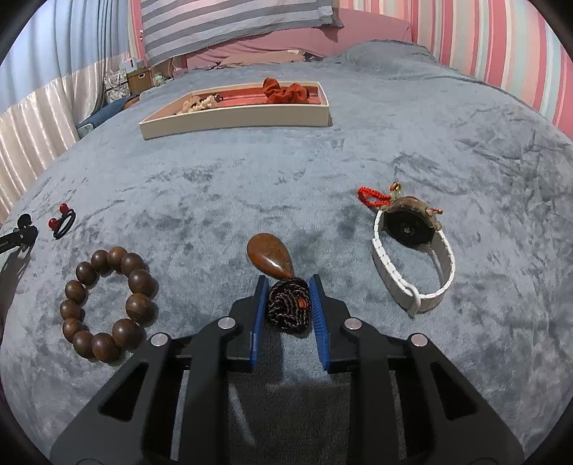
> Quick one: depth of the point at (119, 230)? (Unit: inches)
6.4
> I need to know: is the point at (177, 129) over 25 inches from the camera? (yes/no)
No
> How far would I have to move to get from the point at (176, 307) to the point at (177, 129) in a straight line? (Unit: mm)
313
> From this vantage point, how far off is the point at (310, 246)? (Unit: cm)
15.1
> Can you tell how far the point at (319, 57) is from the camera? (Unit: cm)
139.0
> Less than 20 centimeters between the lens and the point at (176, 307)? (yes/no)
Yes
